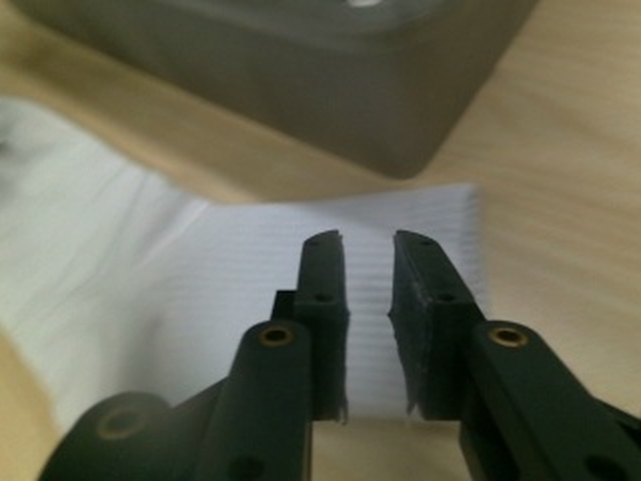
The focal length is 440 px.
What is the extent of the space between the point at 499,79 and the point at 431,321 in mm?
137

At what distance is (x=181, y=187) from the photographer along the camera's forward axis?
0.187 m

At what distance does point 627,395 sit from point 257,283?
0.388 feet

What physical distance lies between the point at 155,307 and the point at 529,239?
0.135 metres

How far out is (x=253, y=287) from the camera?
6.22 inches

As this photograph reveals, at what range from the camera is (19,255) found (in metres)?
0.192

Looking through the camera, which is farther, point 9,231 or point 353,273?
point 9,231

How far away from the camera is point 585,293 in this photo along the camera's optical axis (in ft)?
0.429

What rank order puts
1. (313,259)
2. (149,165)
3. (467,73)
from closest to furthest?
(313,259) → (467,73) → (149,165)

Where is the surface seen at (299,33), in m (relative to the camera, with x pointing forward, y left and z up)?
(0.100, 0.005, 0.048)

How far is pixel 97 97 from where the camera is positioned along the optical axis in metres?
0.227

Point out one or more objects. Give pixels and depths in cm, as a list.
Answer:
- ribbed cuff (155, 269): 17.2 cm

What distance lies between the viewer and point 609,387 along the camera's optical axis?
119 millimetres

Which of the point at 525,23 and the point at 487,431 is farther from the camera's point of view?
the point at 525,23

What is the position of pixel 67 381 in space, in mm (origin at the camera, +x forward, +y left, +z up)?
(160, 92, -52)

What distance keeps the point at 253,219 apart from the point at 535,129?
112 mm

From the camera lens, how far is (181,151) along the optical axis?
196 millimetres

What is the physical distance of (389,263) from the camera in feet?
0.468
